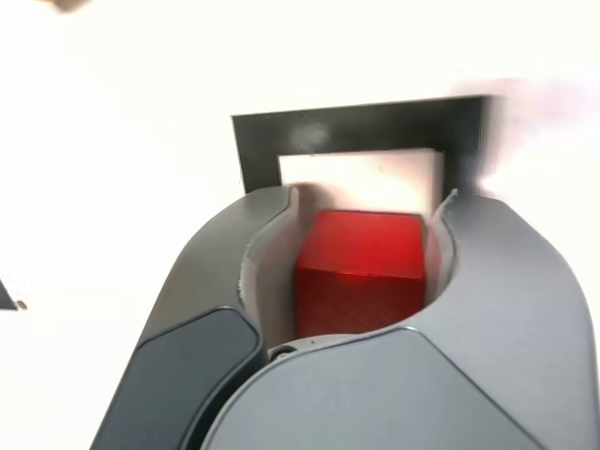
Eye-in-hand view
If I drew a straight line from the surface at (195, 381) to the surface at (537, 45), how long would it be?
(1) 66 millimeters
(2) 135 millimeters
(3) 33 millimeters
2
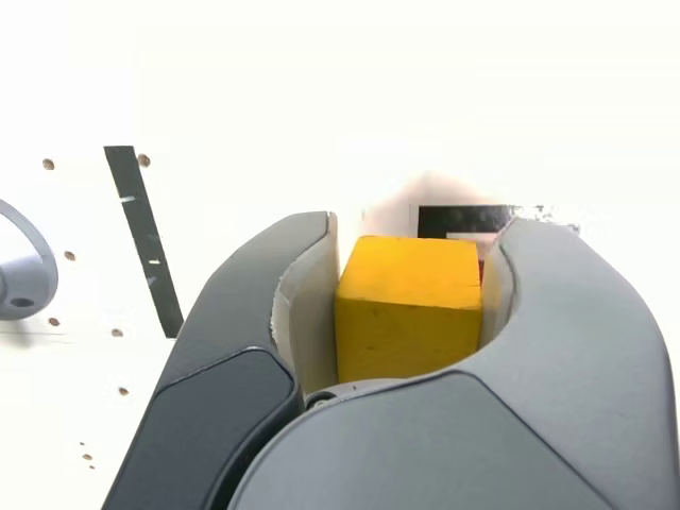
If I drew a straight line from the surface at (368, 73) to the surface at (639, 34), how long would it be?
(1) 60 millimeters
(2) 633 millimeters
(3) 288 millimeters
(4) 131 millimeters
4
